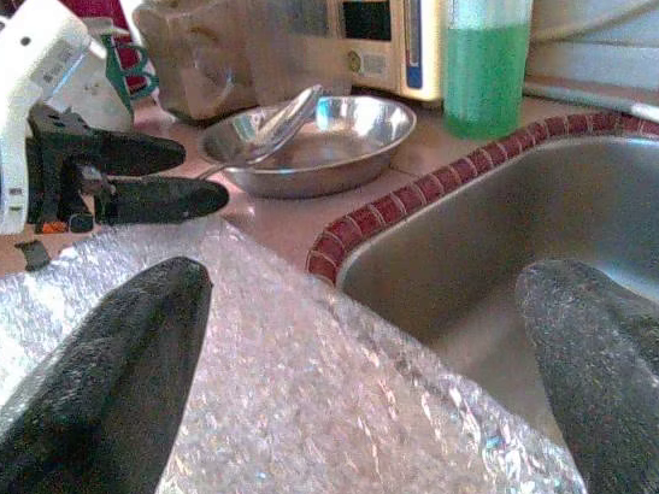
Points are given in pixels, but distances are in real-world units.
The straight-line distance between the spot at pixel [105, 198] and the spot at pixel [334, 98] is 0.224 m.
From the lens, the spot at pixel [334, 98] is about 0.413 m away.
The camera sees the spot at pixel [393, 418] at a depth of 0.152 m.
